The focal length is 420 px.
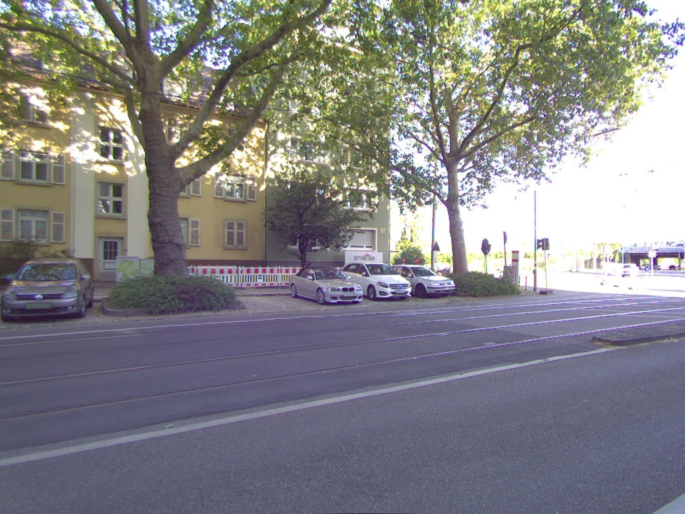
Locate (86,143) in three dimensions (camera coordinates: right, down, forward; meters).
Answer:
(-13.65, -5.84, 23.55)

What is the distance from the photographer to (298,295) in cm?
1814

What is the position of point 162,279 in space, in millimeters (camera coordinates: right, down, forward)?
(-5735, 694, 13872)

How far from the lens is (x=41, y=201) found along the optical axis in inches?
896

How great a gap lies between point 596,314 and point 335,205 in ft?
61.3

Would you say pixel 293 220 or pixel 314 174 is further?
pixel 314 174

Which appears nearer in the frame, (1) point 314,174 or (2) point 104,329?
(2) point 104,329

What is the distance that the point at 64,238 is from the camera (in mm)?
23204

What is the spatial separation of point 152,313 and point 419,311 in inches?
305

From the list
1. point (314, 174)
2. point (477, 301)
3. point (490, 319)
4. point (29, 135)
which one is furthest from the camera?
point (314, 174)

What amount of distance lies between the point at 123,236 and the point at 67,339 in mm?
18240

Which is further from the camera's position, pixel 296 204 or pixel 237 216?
pixel 237 216

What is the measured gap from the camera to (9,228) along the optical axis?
72.4 ft

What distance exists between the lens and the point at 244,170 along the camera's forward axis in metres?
27.9

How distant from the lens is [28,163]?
22.8 meters

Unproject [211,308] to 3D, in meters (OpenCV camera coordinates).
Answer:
(-4.09, 1.55, 13.53)

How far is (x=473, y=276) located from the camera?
810 inches

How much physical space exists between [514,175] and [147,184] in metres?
20.6

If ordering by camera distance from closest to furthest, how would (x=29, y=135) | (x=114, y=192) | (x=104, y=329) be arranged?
(x=104, y=329) < (x=29, y=135) < (x=114, y=192)

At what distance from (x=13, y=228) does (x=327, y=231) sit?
1592 cm

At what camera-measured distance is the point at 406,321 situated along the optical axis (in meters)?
9.88

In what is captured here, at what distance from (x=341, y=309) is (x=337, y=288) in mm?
2941

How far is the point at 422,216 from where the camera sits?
6787 cm
